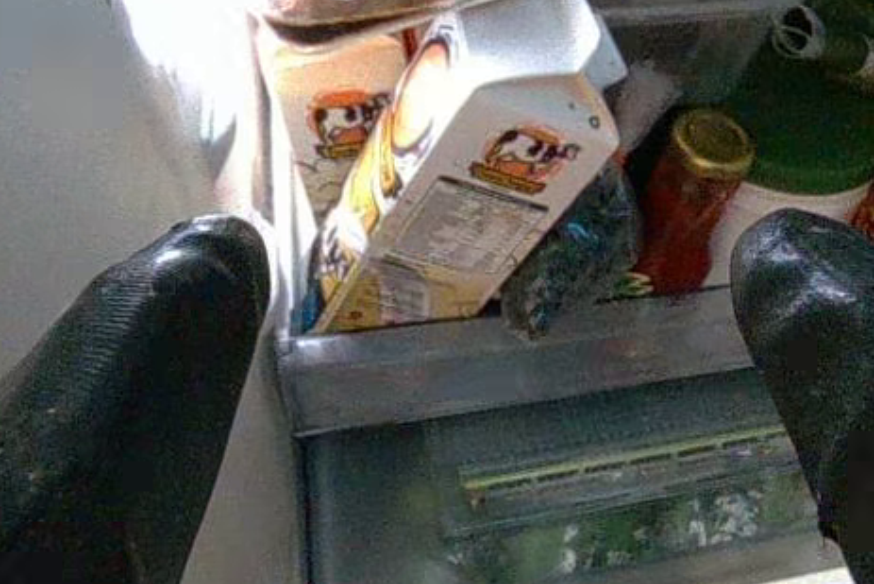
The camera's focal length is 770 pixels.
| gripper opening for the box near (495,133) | 3.4 inches. |
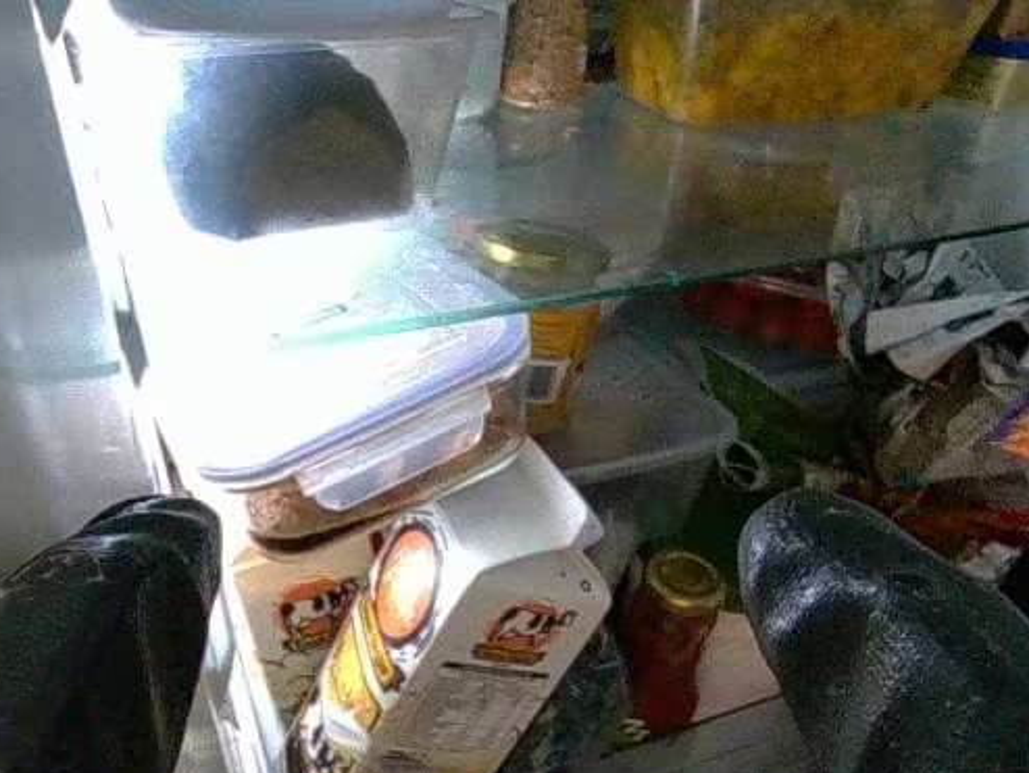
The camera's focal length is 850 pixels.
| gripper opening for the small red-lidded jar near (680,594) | 1.6 inches. |
